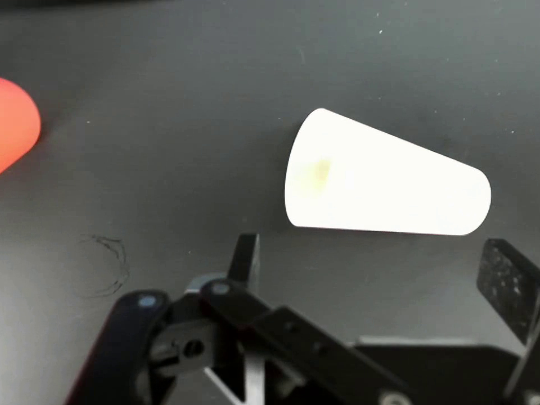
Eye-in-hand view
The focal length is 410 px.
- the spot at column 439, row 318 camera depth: 0.424 m.
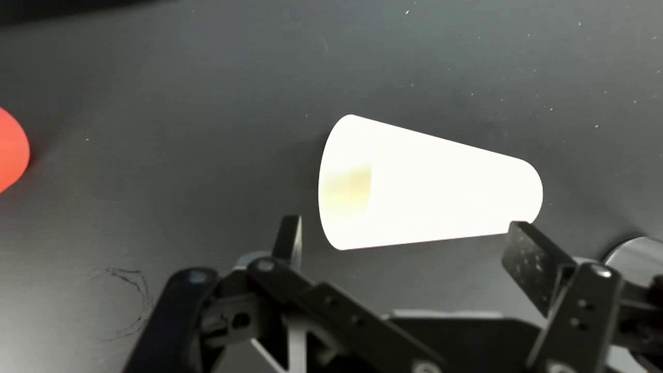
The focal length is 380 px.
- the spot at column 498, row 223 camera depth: 0.250 m.
